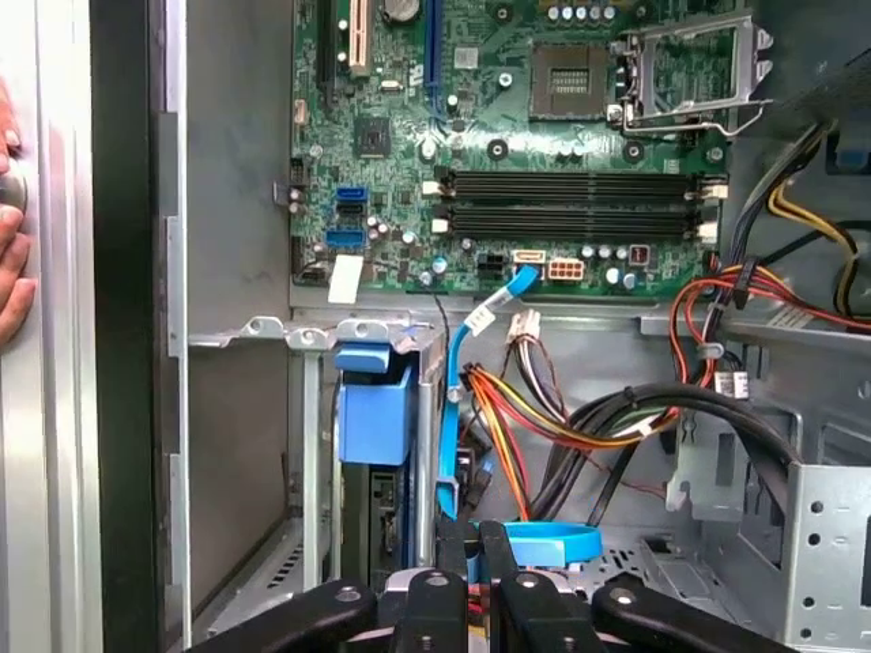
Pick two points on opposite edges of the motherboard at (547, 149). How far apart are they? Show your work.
Physical span ≈ 24.4 cm
Opposite edges: (293, 149), (727, 149)
Span in pixels = 727 − 293 = 434 px
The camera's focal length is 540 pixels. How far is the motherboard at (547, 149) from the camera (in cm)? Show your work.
Depth = focal length × physical span ÷ span in pixels = 540 × 24.4 ÷ 434 = 30.4 cm
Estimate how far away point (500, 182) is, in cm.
30.0
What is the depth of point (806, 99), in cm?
24.5
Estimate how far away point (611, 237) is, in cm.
29.7
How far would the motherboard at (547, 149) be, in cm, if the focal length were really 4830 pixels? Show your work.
Depth = focal length × physical span ÷ span in pixels = 4830 × 24.4 ÷ 434 = 271.5 cm
